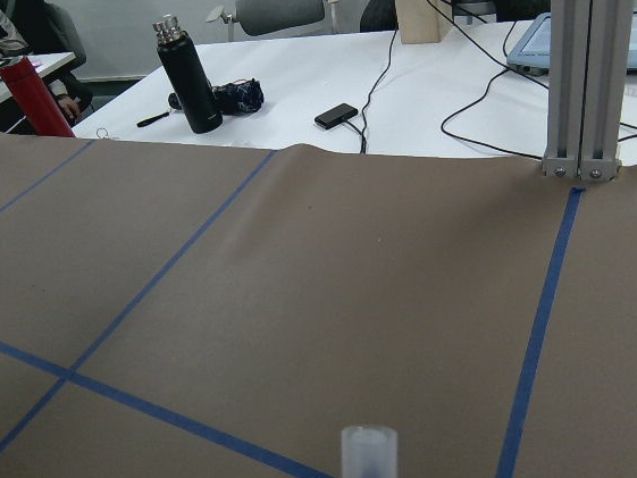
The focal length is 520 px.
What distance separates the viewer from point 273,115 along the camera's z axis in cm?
109.6

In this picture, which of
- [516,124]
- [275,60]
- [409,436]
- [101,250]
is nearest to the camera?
[409,436]

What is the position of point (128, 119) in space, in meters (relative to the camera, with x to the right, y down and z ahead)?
(-0.459, -0.289, 1.280)

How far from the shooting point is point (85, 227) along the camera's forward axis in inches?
28.34

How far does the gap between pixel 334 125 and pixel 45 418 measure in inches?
27.35

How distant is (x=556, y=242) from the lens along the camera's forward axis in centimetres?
47.7

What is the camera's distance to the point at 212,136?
42.83 inches

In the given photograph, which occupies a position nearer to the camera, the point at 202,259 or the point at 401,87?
the point at 202,259

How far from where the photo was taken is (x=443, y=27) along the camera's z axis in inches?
45.81

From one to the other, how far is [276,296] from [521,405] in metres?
0.247

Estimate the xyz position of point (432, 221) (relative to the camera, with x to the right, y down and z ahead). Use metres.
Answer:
(0.118, -0.018, 0.543)

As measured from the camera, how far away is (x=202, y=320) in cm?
52.1

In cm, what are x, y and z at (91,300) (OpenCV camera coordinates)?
(-25.5, 6.9, 59.2)

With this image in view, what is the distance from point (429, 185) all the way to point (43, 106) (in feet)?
2.868

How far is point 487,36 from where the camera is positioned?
44.14 inches

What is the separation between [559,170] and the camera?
0.533m

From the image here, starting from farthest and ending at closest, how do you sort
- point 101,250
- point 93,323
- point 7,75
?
point 7,75
point 101,250
point 93,323

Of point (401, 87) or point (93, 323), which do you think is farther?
point (401, 87)

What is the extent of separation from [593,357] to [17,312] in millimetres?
598

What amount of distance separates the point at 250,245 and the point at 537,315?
1.022 ft

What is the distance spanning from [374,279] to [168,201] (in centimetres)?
34.7

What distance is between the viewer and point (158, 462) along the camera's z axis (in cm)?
40.9

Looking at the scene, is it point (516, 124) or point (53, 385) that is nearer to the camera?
point (53, 385)
